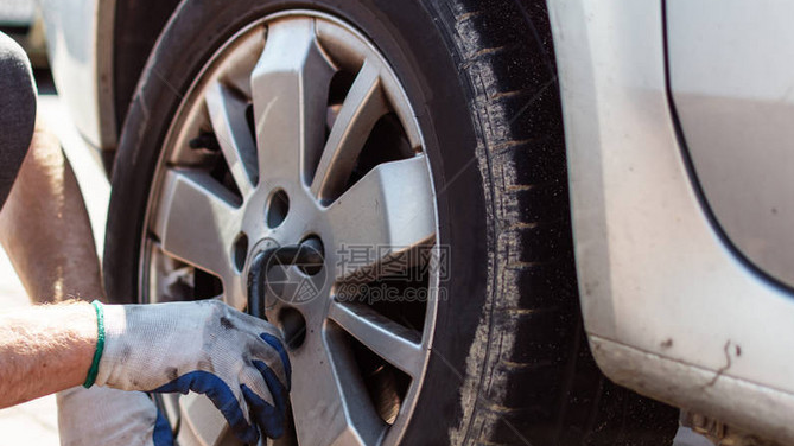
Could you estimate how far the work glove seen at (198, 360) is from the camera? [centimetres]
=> I'd estimate 134.2 centimetres.
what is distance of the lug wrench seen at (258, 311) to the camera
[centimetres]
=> I'd estimate 142.6 centimetres.
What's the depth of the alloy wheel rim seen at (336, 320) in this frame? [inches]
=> Around 54.7 inches.
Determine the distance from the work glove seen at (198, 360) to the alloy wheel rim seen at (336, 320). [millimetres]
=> It comes to 126 millimetres.
